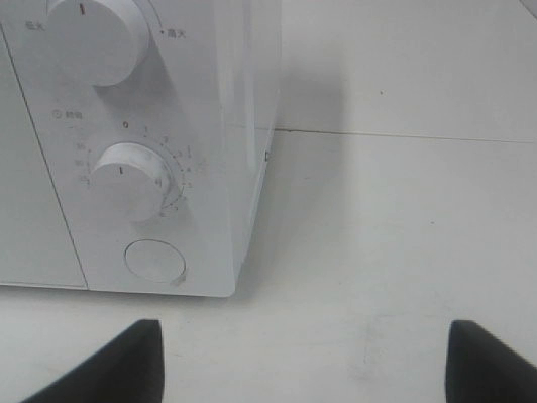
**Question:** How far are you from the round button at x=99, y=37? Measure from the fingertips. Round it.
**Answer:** Approximately 16 cm

